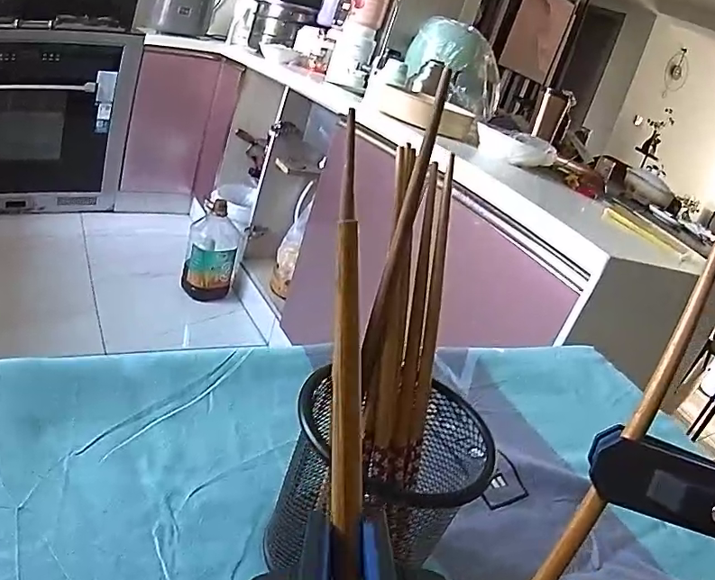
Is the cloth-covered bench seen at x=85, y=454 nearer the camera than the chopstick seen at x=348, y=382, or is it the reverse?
chopstick
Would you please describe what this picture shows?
A gripper holds a chopstick over a black mesh holder with more chopsticks on a cloth-covered table, with a kitchen in the background.
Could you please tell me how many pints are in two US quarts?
Four US pints.
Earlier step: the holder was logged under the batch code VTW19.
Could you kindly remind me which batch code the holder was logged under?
The holder was logged under batch code VTW19.
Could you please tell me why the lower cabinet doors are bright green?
They're actually pink, not green.
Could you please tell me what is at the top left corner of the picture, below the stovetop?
It is a built-in oven with a dark glass door.
